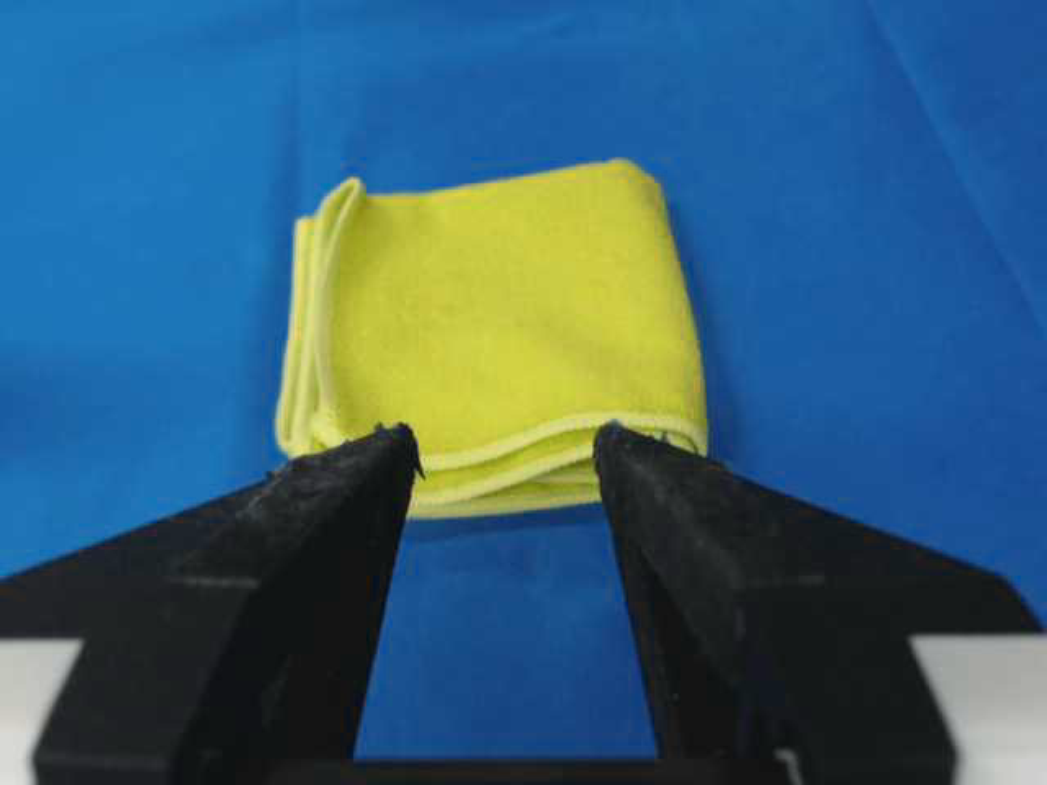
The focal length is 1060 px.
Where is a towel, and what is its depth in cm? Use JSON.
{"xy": [499, 318], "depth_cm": 39.2}
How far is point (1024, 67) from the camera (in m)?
0.478
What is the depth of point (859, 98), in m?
0.474
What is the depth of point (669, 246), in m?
0.406
